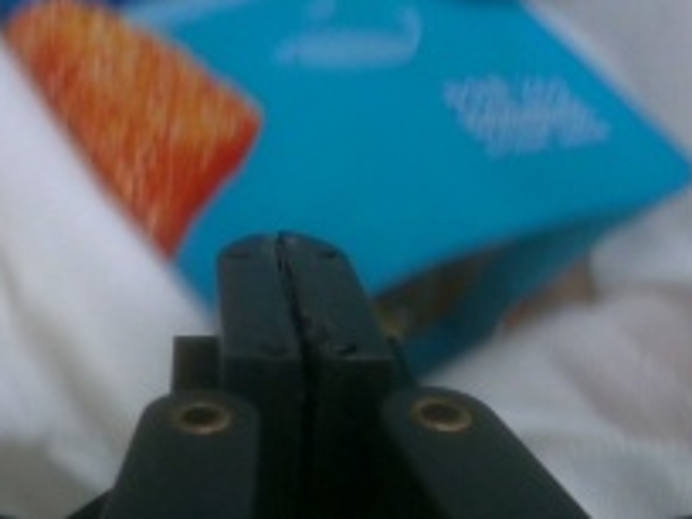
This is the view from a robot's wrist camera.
distance from camera to the blue package at pixel 435,106? (Unit: inches) Roughly is fine.
6
Tell me the distance from the viewpoint to the spot at pixel 530,49. (Unit: inches) Roughly is fine.
7
Can you tell me which is farther away, the spot at pixel 659,5 or the spot at pixel 463,473?
spot at pixel 659,5
Verify: the spot at pixel 208,456 has smaller depth from the camera than the spot at pixel 418,266.
Yes
How far is the spot at pixel 188,262 from where the picture was taken? (Unit: inches) Roughly is fine.
4
Straight-line distance, the spot at pixel 659,5 to the spot at pixel 463,473? (Unit: inches) Roughly is fine.
6
How far does the spot at pixel 245,245 lie from the point of view of this shot? (Unit: inches) Roughly is fine.
4
